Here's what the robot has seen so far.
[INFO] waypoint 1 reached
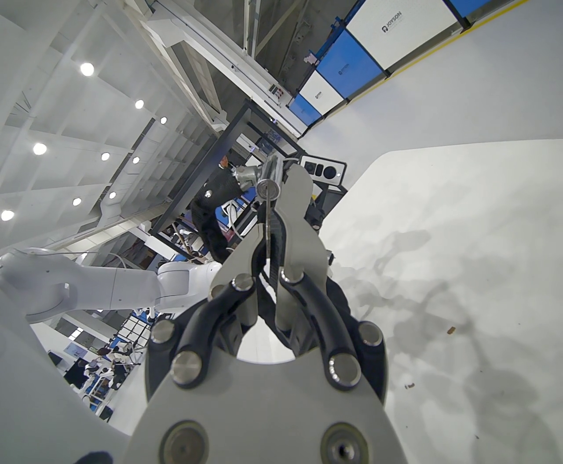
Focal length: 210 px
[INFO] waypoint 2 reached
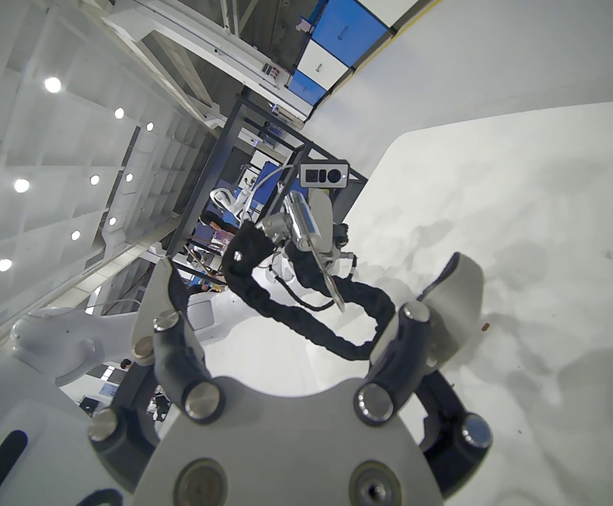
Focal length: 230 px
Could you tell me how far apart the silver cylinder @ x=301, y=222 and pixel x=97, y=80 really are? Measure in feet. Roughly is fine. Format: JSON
{"answer_ft": 18}
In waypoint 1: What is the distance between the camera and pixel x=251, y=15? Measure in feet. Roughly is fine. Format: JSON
{"answer_ft": 14}
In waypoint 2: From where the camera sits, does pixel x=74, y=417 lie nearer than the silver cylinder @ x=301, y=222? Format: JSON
{"answer": false}
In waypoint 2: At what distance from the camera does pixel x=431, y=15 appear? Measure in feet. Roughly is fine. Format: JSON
{"answer_ft": 8}
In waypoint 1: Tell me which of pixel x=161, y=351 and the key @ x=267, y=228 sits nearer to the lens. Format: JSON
{"answer": "pixel x=161, y=351"}
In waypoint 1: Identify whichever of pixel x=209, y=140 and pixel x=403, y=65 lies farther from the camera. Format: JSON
{"answer": "pixel x=209, y=140"}
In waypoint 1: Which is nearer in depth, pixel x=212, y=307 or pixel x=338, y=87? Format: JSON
{"answer": "pixel x=212, y=307"}
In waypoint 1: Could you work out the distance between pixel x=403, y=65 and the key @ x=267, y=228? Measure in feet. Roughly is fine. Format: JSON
{"answer_ft": 15}
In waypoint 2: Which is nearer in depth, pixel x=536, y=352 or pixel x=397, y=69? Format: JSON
{"answer": "pixel x=536, y=352"}
